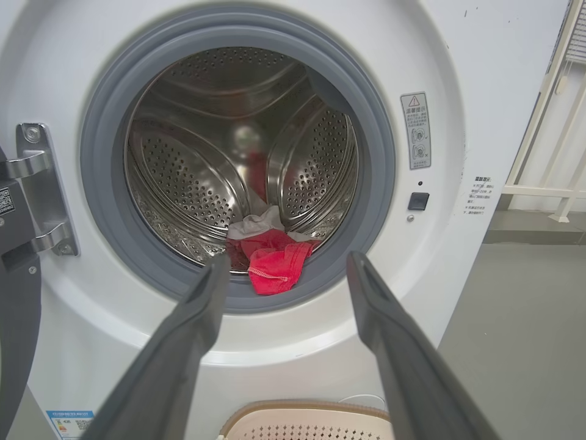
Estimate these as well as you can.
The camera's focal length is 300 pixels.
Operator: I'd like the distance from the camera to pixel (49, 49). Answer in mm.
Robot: 247 mm, roughly.
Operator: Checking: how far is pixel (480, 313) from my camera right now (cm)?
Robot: Its depth is about 91.5 cm.
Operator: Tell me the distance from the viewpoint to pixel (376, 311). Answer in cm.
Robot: About 7.6 cm from the camera.
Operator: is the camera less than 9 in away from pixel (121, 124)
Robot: No.
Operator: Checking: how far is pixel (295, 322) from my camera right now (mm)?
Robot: Its depth is about 409 mm.
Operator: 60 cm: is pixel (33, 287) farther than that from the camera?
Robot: No.
